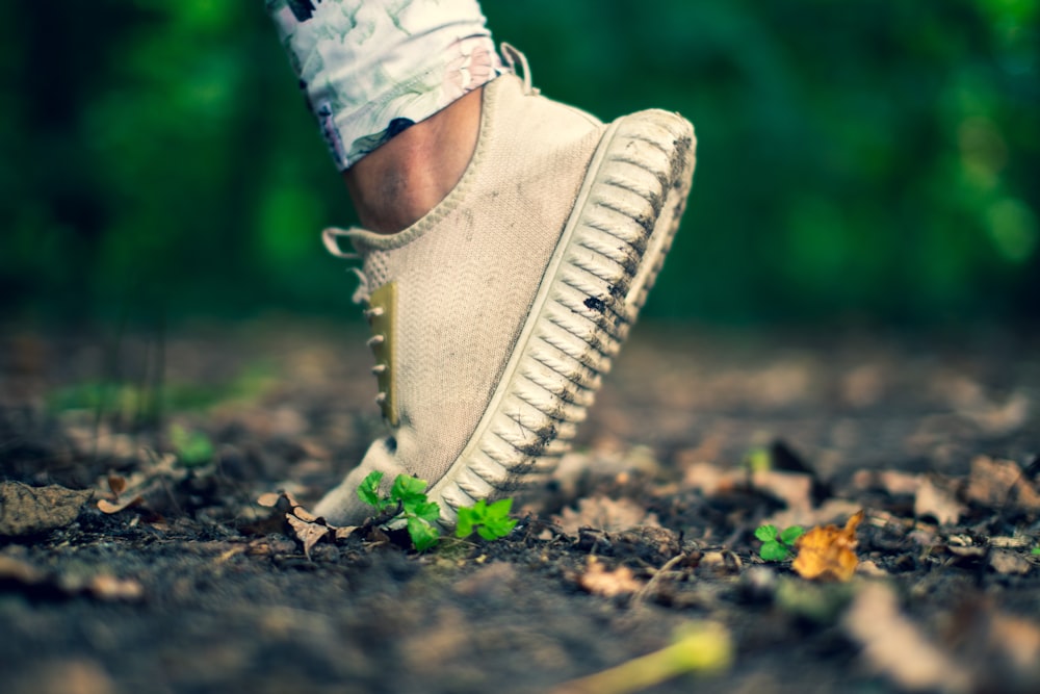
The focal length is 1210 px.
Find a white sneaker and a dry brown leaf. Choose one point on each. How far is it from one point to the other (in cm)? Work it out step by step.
White sneaker: pixel (515, 294), depth ≈ 56.9 cm
Dry brown leaf: pixel (605, 515), depth ≈ 59.6 cm
Offset across the image ≈ 11.7 cm
Depth offset = 59.6 - 56.9 = 2.7 cm
Straight-line distance = √(offset across the image² + depth offset²) = √(11.7² + 2.7²) = 12.0 cm
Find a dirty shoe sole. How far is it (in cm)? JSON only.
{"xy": [580, 307], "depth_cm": 55.3}
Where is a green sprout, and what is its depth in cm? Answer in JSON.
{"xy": [429, 512], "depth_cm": 52.1}
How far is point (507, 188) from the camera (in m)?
0.578
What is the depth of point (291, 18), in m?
0.580
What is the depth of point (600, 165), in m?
0.567
